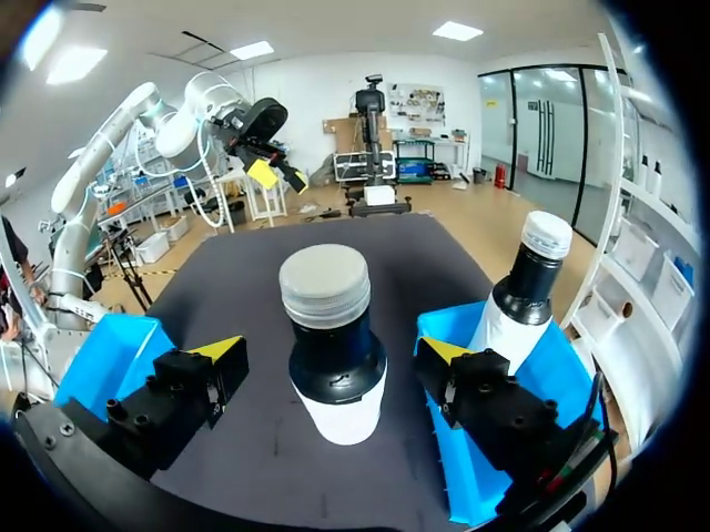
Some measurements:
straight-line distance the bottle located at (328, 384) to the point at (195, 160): 50.4 centimetres
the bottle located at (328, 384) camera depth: 11.3 centimetres
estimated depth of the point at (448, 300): 34.4 centimetres
